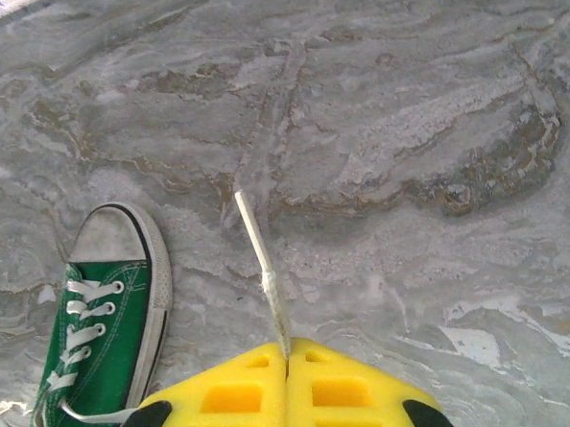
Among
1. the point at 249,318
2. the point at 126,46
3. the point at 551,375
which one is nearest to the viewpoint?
the point at 551,375

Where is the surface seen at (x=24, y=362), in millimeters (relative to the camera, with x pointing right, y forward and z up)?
(-236, 332, -135)

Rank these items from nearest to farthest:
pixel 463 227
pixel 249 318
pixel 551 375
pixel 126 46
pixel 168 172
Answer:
pixel 551 375 → pixel 463 227 → pixel 249 318 → pixel 168 172 → pixel 126 46

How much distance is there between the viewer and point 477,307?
0.24 metres

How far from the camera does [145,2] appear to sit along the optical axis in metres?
0.45

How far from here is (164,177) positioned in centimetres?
35.3

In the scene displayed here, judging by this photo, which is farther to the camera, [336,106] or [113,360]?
[336,106]

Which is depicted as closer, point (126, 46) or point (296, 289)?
point (296, 289)

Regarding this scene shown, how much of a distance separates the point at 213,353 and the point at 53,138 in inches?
12.40

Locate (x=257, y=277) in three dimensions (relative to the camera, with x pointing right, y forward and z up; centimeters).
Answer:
(-2.1, 29.2, -5.0)

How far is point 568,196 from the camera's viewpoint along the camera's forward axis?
0.24 metres

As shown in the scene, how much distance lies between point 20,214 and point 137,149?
15.2cm

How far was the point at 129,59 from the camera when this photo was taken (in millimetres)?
425

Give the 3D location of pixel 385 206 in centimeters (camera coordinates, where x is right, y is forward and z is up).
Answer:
(7.4, 27.9, 0.5)

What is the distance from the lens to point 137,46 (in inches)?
16.85

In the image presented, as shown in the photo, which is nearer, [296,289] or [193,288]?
[296,289]

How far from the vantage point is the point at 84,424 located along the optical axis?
255 mm

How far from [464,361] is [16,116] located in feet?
1.77

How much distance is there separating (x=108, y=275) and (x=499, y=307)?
27.6cm

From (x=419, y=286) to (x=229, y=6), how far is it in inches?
13.61

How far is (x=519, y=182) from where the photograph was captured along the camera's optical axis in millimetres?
256

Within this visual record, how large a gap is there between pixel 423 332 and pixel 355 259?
6.6 centimetres

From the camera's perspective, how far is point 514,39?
0.956ft
